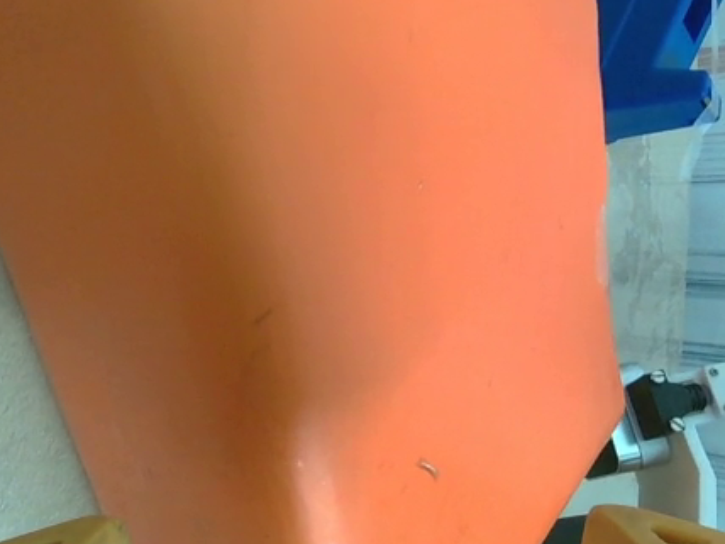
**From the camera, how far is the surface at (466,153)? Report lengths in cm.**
~12.8 cm

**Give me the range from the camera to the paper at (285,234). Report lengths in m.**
~0.091 m

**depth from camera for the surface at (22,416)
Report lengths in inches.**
~5.3 in

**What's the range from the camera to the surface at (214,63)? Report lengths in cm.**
~8.2 cm

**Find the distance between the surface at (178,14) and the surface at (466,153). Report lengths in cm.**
~6.5 cm

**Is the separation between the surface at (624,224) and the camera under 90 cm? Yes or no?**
yes

